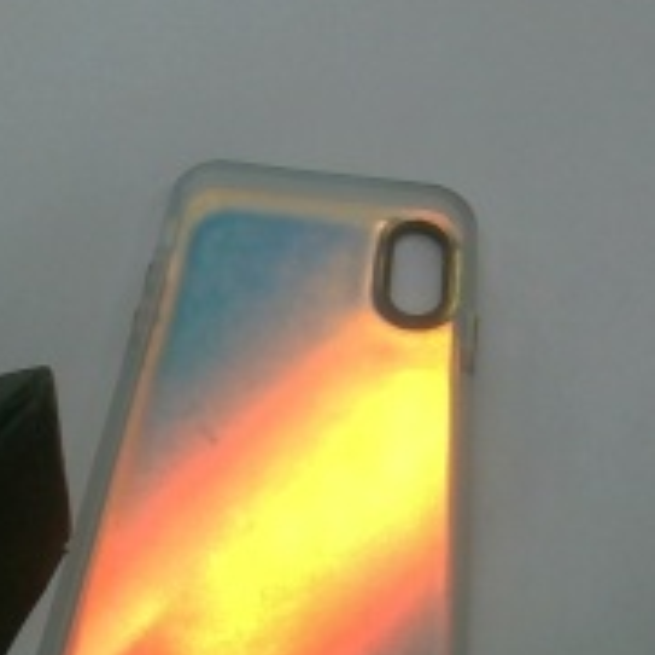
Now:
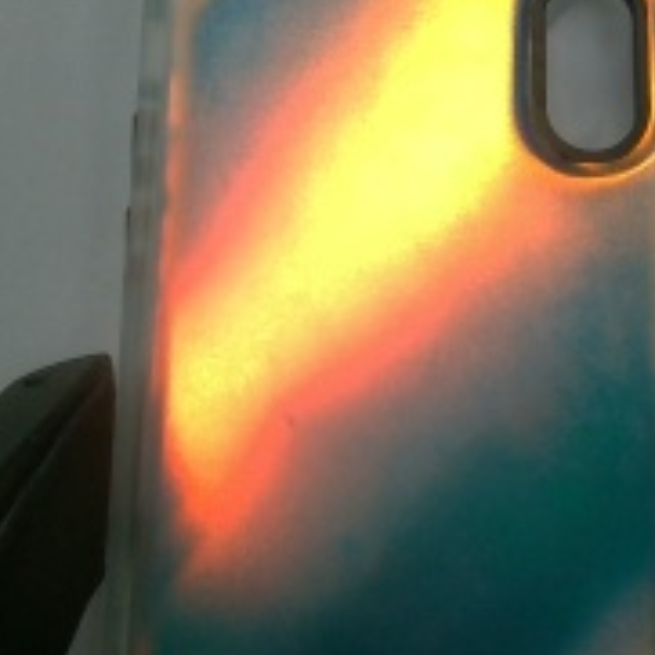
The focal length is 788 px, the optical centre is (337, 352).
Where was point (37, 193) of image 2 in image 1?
[75, 328]
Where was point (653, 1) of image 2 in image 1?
[453, 243]
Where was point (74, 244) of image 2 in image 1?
[95, 358]
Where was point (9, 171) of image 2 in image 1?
[58, 314]
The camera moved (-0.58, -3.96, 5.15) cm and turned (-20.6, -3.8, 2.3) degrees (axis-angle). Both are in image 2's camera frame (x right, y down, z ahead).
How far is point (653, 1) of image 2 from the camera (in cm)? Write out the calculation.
In image 1: (453, 243)
Lens distortion: small
Without the rotation = (453, 243) rotated by (20.6, 3.8, -2.3) degrees = (515, -86)
Parallax in x = 515 − 653 = -138 px
Pixels from centre = 515 − 337 = 178 px
Depth = (focal length × move right − pixels from centre × move ahead) / parallax = (788 × (-0.58) − 178 × 5.15) / (-138) = (-457.04 − 916.7) / (-138) = -1373.74 / (-138) = 10.0 cm
